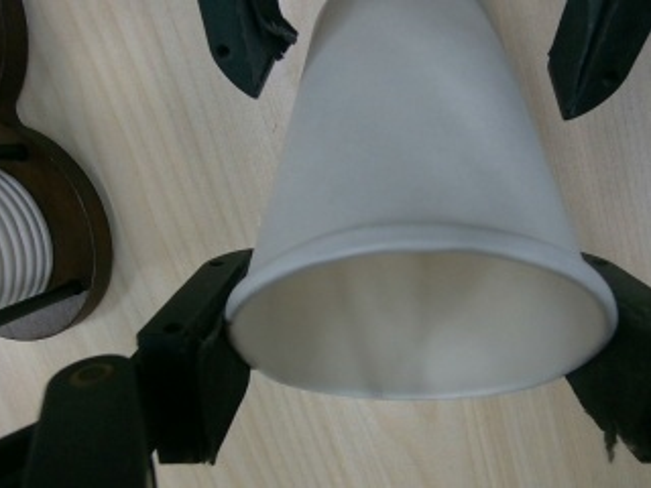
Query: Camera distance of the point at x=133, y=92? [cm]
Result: Relative to the camera, the point at x=133, y=92 sits at a depth of 19.8 centimeters.
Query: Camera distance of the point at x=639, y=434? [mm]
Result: The distance between the lens and the point at x=639, y=434 is 64 millimeters.
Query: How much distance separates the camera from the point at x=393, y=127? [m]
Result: Measured from the camera, the point at x=393, y=127 is 0.067 meters away.
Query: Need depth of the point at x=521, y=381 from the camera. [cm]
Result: The z-distance from the camera to the point at x=521, y=381 is 8.5 centimeters.
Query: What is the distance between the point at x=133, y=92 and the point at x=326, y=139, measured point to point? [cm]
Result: The distance of the point at x=133, y=92 from the point at x=326, y=139 is about 15.9 centimeters.
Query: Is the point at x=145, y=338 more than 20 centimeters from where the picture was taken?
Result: no
